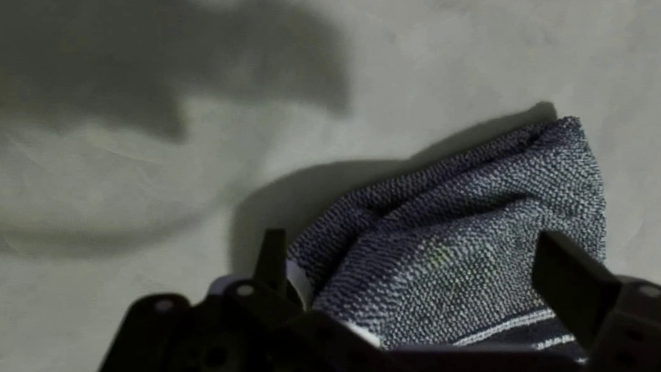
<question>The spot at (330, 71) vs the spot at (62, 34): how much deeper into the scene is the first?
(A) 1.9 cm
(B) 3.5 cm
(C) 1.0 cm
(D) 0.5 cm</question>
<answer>B</answer>
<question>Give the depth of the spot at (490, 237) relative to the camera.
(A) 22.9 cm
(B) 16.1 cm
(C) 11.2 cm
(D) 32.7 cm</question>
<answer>A</answer>
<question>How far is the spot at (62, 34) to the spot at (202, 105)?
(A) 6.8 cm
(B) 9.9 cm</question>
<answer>A</answer>
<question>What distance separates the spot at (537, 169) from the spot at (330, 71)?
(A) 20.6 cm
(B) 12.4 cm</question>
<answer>B</answer>
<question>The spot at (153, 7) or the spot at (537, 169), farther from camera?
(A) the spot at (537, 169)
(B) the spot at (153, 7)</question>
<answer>A</answer>
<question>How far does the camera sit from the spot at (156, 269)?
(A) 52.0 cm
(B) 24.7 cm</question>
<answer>B</answer>
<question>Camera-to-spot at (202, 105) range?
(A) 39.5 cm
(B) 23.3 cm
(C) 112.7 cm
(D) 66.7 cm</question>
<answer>B</answer>
